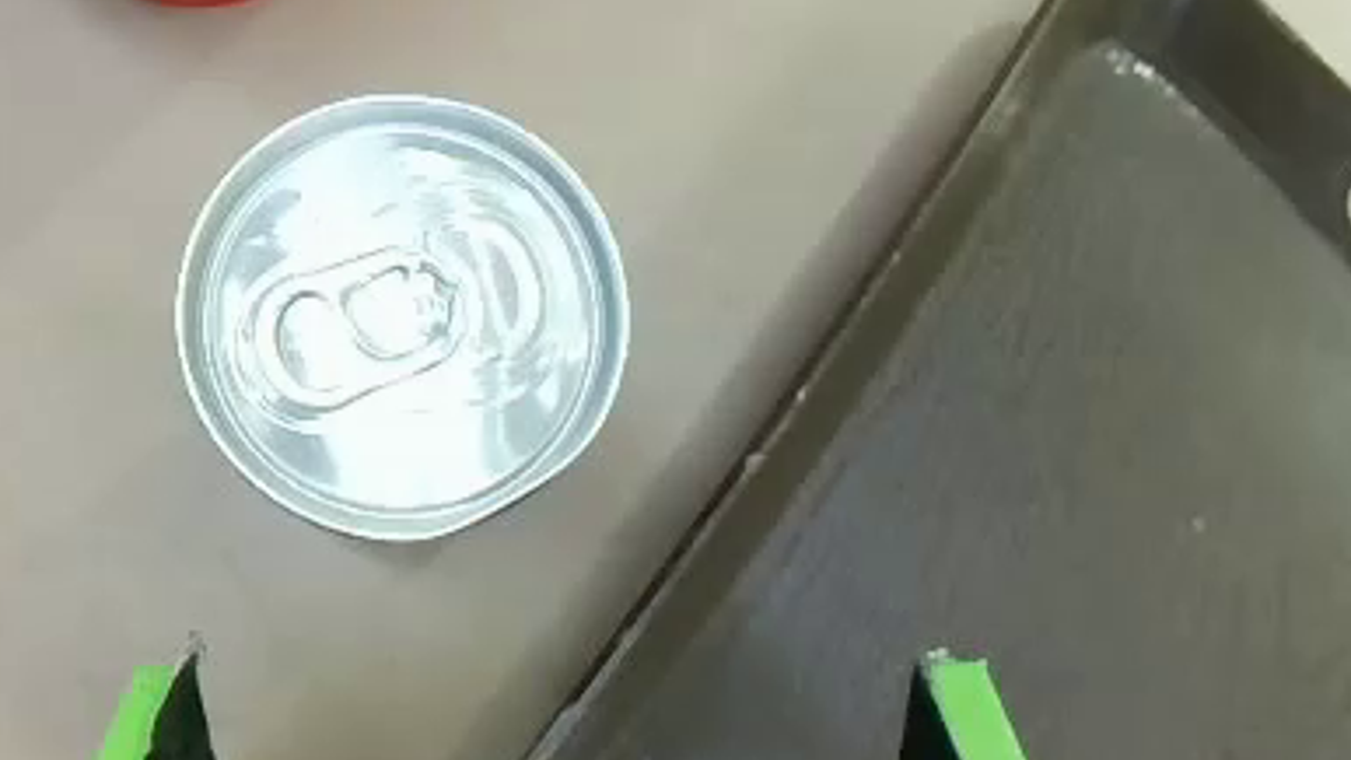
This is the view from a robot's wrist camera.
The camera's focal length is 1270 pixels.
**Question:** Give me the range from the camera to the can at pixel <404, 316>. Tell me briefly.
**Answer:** That's 13.7cm.

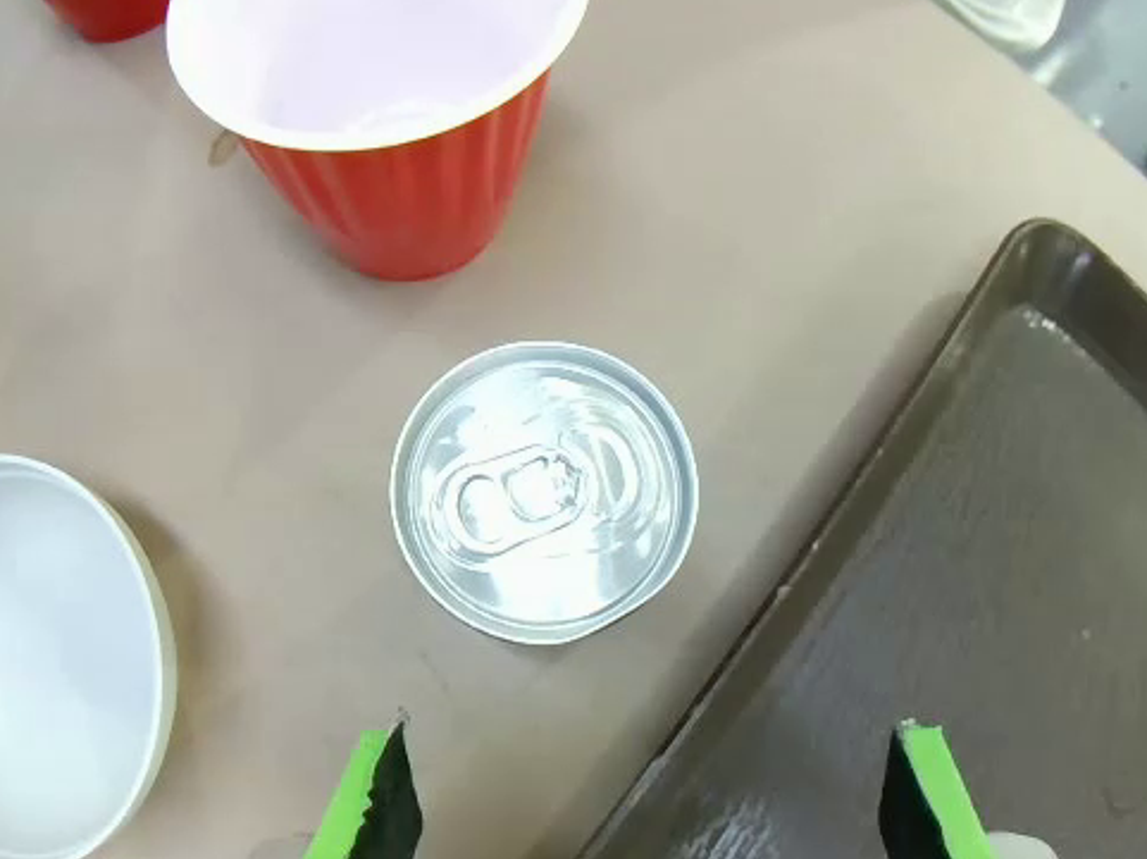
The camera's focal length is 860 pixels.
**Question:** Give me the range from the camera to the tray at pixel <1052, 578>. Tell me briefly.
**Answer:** That's 26.5cm.

